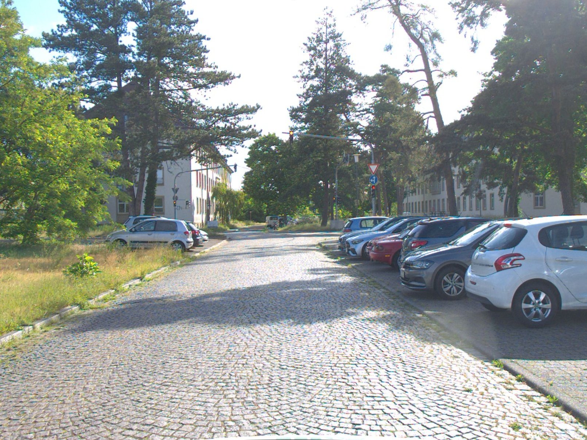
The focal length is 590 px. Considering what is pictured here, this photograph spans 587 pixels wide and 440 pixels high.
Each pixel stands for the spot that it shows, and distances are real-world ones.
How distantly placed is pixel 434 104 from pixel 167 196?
40091mm

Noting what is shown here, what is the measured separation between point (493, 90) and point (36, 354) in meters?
25.9

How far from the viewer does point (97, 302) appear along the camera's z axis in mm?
11652

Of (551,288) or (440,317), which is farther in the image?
(440,317)

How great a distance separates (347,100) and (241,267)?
162 feet

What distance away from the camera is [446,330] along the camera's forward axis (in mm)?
8567

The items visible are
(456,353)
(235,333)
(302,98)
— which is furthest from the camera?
(302,98)

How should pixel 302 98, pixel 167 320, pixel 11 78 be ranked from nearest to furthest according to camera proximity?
pixel 167 320, pixel 11 78, pixel 302 98

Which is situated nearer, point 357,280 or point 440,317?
point 440,317

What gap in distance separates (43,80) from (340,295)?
1755 centimetres

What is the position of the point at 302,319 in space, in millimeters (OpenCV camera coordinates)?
(129, 1430, 8894)

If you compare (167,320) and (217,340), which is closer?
(217,340)

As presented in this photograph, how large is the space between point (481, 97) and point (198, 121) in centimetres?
2251

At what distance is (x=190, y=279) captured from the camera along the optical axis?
15.5 meters

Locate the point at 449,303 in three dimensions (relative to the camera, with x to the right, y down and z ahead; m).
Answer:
(2.84, 1.45, 10.78)

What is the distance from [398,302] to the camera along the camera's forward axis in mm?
11253

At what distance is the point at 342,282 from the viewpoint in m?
14.3

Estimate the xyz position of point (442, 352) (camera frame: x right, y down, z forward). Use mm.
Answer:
(1752, 1483, 6974)

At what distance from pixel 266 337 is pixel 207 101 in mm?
42563

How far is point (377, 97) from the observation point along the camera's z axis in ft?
214

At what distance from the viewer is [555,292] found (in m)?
8.31

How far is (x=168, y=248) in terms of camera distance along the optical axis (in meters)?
23.4

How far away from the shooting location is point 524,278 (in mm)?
8302
